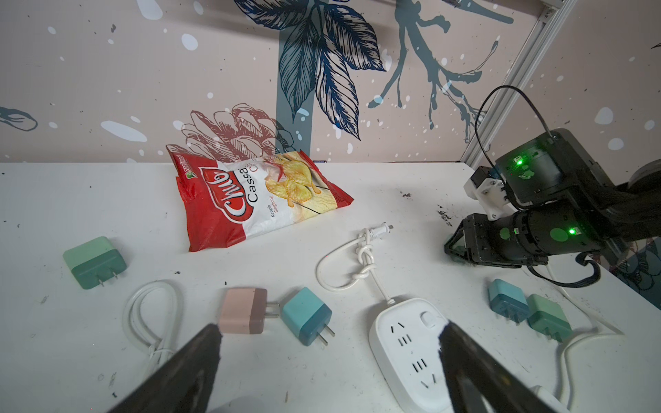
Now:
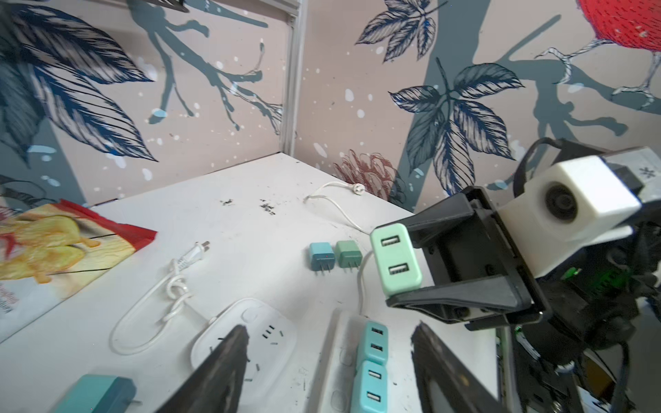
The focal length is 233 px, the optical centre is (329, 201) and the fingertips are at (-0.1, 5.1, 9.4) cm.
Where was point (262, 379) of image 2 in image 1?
[438, 393]
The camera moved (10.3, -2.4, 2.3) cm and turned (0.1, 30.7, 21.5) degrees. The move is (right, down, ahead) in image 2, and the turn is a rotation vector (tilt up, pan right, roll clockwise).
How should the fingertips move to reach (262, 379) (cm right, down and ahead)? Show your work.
Same point in image 1: (438, 393)
Lens distortion: small
Corrected for the turn = (438, 393) rotated by (-0.1, -30.7, -21.5) degrees = (361, 341)
Disparity in x = 361 - 262 = 99 px
Pixels from centre = 361 - 329 = 32 px
Depth = (focal length * move right - pixels from centre * move ahead) / disparity = (233 * 10.3 - 32 * 2.3) / 99 = (2399.9 - 73.6) / 99 = 2326.3 / 99 = 23.5 cm
Right of the camera ~ -6.7 cm
Down from the camera ~ 16.9 cm
From the fingertips = (right, down, depth) - fingertips = (-6.7, 16.9, 23.5) - (-0.1, 5.1, 9.4) = (-6.6, 11.8, 14.1) cm
Would closing now pinch that exact spot? no
